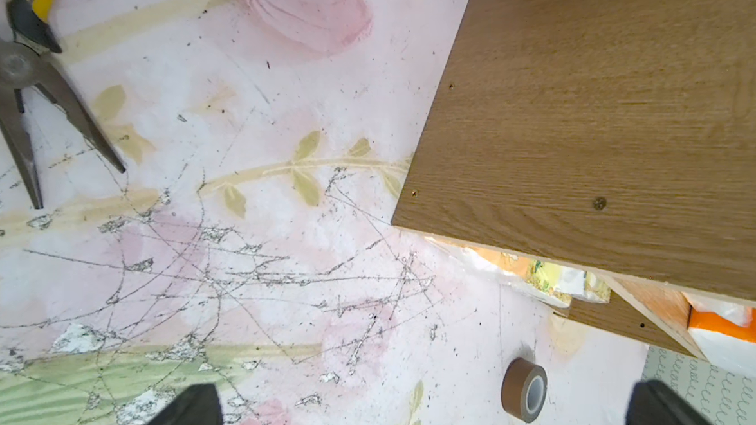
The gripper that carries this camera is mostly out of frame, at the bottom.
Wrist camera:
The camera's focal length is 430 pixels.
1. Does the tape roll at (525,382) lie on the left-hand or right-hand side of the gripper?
Hmm, right.
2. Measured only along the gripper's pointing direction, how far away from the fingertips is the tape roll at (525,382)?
25.4 centimetres or so.
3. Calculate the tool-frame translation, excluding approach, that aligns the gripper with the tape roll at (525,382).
Go 10.9 centimetres to the right and 32.2 centimetres down.
